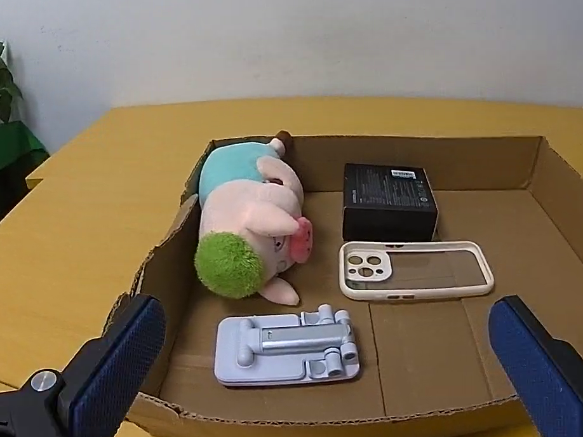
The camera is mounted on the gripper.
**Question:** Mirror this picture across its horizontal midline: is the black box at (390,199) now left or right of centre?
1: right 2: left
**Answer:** 1

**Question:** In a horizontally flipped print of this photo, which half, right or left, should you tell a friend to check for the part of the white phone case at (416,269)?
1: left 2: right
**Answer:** 1

